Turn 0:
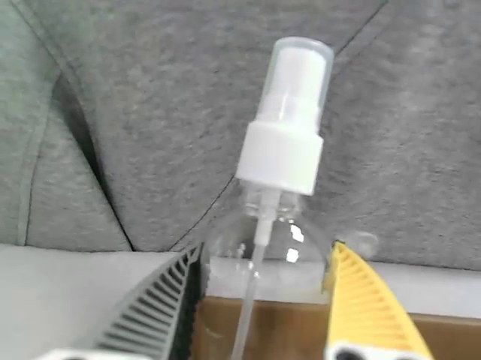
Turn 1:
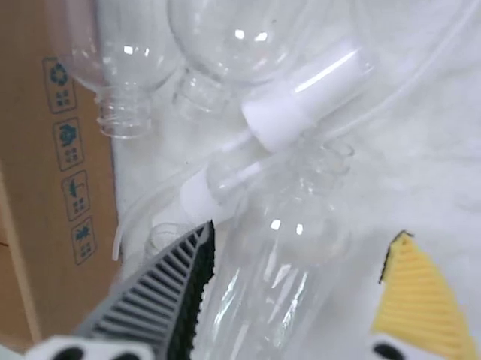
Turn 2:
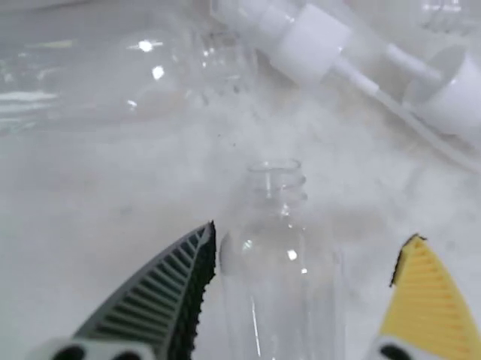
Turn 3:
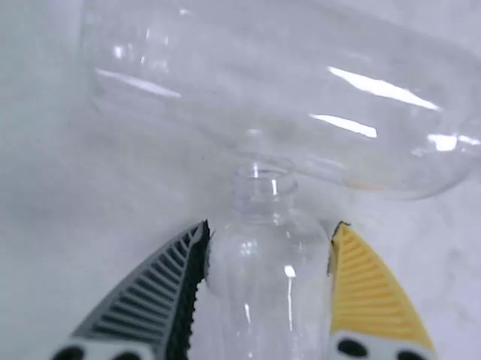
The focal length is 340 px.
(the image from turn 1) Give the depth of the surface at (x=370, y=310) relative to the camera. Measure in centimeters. ~14.8 centimeters
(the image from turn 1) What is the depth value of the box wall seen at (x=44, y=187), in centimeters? ~12.6 centimeters
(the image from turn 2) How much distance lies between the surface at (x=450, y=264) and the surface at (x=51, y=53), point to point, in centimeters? ~17.7 centimeters
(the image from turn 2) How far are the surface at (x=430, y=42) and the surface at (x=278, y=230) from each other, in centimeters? ~8.7 centimeters
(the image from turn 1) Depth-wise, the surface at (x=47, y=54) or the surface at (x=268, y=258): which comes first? The surface at (x=47, y=54)
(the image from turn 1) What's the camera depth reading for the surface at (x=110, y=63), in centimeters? ~14.2 centimeters
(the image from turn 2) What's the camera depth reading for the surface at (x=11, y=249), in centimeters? ~15.3 centimeters
